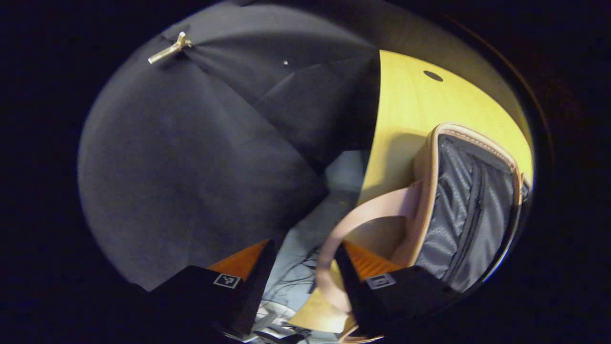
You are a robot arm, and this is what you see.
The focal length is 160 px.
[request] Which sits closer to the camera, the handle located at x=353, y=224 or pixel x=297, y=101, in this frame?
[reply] the handle located at x=353, y=224
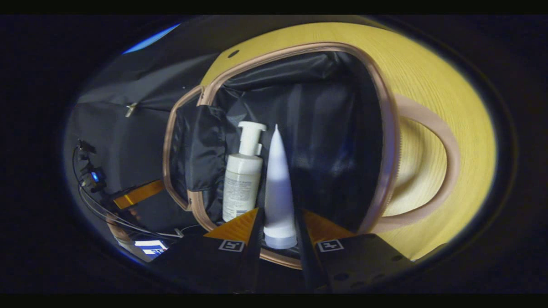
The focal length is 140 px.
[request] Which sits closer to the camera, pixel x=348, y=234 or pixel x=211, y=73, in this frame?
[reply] pixel x=348, y=234
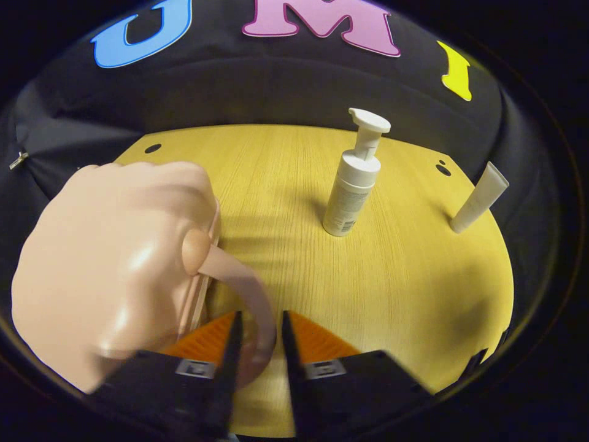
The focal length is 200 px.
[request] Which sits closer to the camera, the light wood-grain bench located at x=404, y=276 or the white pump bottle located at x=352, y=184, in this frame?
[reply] the white pump bottle
